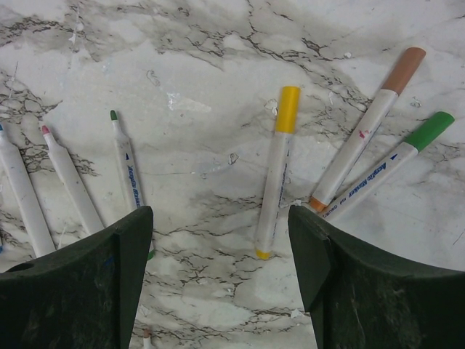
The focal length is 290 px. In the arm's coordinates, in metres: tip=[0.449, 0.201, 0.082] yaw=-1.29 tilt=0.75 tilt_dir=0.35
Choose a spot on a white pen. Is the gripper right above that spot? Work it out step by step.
White pen: pixel (11, 160)
Spot straight below the gripper: (228, 189)
Offset right in the image ~ -0.158 m
Offset up in the image ~ 0.023 m
Image right, in the arm's axes = (cos(yaw), sin(yaw)) = (cos(-1.29), sin(-1.29)) = (0.277, -0.961)
Image up, in the arm's axes = (-sin(yaw), cos(yaw)) = (0.961, 0.277)
Move = offset right * image right + offset up * image up = -0.158 * (0.277, -0.961) + 0.023 * (0.961, 0.277) = (-0.022, 0.158) m
Target = tip + move = (0.449, 0.201) + (-0.022, 0.158) = (0.427, 0.359) m
Distance to move = sqrt((-0.022)**2 + 0.158**2) = 0.160 m
Lined up (within 0.02 m)? 0.160 >= 0.02, so no
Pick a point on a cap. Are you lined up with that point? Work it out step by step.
Cap: pixel (441, 120)
Spot straight below the gripper: (228, 189)
Offset right in the image ~ 0.142 m
Offset up in the image ~ 0.050 m
Image right, in the arm's axes = (cos(yaw), sin(yaw)) = (cos(-1.29), sin(-1.29)) = (0.277, -0.961)
Image up, in the arm's axes = (-sin(yaw), cos(yaw)) = (0.961, 0.277)
Move = offset right * image right + offset up * image up = 0.142 * (0.277, -0.961) + 0.050 * (0.961, 0.277) = (0.087, -0.123) m
Target = tip + move = (0.449, 0.201) + (0.087, -0.123) = (0.536, 0.078) m
Distance to move = sqrt(0.087**2 + (-0.123)**2) = 0.151 m
Lined up (within 0.02 m)? 0.151 >= 0.02, so no
